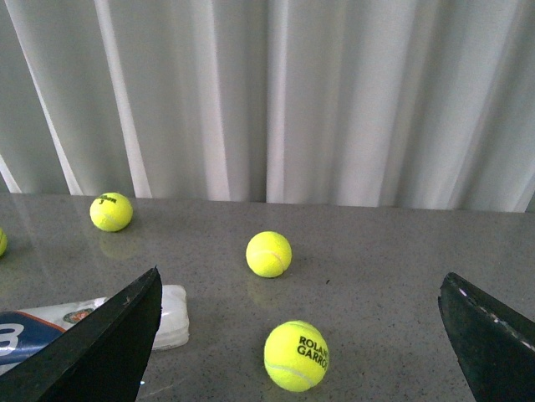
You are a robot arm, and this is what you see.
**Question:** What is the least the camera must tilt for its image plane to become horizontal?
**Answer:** 62°

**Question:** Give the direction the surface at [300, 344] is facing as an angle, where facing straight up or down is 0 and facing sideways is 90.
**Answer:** 22°

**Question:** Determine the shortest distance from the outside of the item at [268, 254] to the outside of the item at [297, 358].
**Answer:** 127 millimetres

